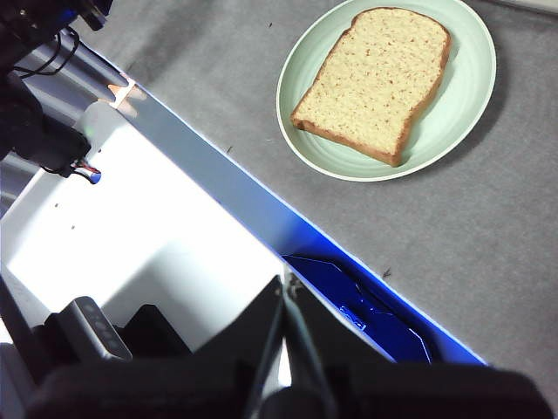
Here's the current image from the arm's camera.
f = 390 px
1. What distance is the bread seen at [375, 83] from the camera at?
Roughly 36 cm.
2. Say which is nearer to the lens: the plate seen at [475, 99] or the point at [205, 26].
Pretty sure it's the plate seen at [475, 99].
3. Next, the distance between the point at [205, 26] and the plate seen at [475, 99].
34 cm or so.
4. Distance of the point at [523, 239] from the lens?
Its depth is about 30 cm.
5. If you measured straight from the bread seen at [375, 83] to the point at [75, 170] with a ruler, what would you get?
They're about 39 cm apart.
